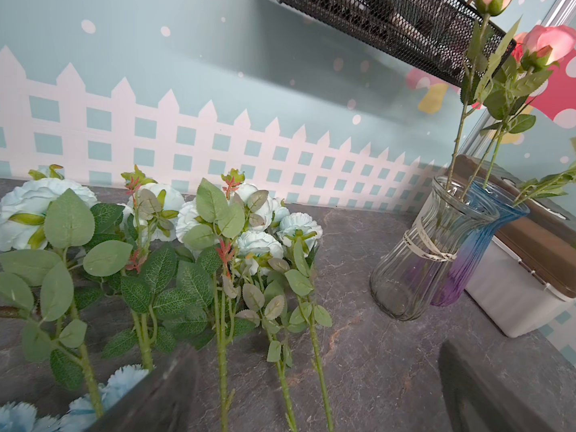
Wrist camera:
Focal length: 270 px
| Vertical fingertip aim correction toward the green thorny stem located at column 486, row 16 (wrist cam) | up |
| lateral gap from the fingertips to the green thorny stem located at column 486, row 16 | 0.210 m right |
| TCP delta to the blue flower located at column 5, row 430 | 0.194 m left, 0.105 m down, 0.029 m forward |
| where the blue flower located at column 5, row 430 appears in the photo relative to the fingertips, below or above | below |
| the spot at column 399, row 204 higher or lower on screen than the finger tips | higher |
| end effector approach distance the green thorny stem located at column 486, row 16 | 0.334 m |
